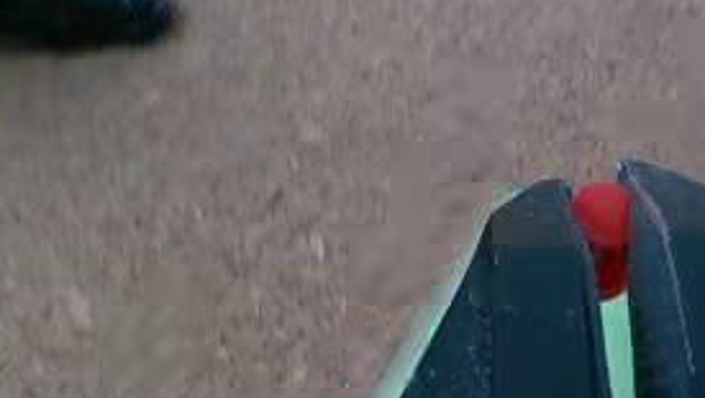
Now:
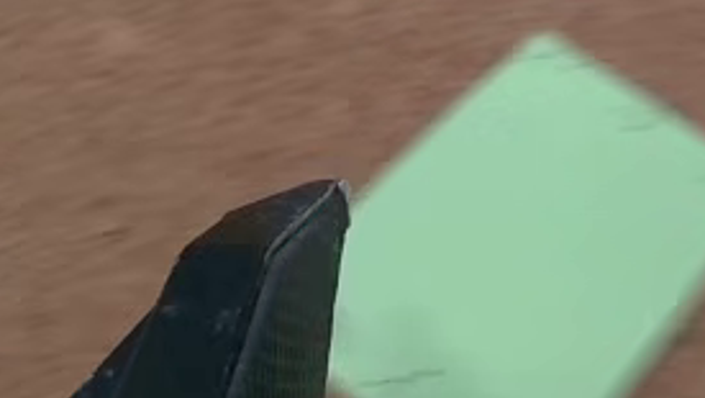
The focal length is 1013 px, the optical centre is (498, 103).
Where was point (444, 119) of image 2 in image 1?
hidden
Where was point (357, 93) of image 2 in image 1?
[325, 355]
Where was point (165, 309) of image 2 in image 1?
on the gripper
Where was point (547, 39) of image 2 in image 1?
hidden
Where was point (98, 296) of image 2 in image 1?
out of view
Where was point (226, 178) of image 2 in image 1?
out of view
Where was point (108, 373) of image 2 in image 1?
on the gripper
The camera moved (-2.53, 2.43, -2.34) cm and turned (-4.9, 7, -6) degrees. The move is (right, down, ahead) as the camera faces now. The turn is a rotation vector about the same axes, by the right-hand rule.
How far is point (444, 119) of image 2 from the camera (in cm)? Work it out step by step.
In image 1: hidden, so can't triangulate
Depth ~ 18.1 cm
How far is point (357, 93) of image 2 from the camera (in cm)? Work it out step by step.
In image 1: (325, 355)
Lens distortion: small
Without the rotation = (325, 355) rotated by (4.9, -7, 6) degrees = (177, 245)
Disparity in x = 177 - 357 = -180 px
Pixels from centre = 177 - 498 = -321 px
Depth = (focal length * move right - pixels from centre * move ahead) / disparity = (1013 * (-2.53) - (-321) * (-2.34)) / (-180) = (-2562.89 - 751.14) / (-180) = -3314.03 / (-180) = 18.4 cm
